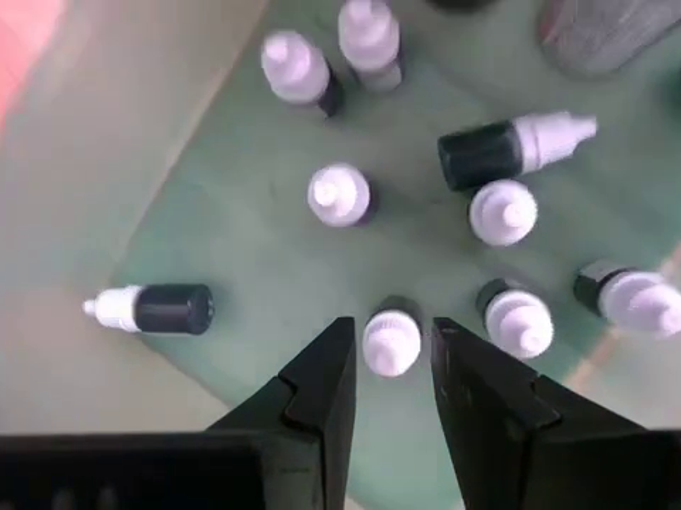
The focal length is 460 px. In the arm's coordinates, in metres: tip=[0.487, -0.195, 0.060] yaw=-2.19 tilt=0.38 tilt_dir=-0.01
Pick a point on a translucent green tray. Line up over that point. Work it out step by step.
Translucent green tray: at (61, 242)
Spot straight below the gripper: (411, 312)
Offset right in the picture ≈ -0.150 m
Offset up in the picture ≈ 0.019 m
Picture right, in the arm's axes = (cos(yaw), sin(yaw)) = (cos(-2.19), sin(-2.19)) = (-0.580, -0.814)
Picture up, in the arm's axes = (-sin(yaw), cos(yaw)) = (0.814, -0.580)
Move = offset right · picture right + offset up · picture up = -0.150 · (-0.580, -0.814) + 0.019 · (0.814, -0.580) = (0.102, 0.111) m
Target = tip + move = (0.487, -0.195) + (0.102, 0.111) = (0.589, -0.084) m
Distance to move = √(0.102² + 0.111²) = 0.151 m
Lined up before the move (within 0.02 m)? 0.151 ≥ 0.02, so no
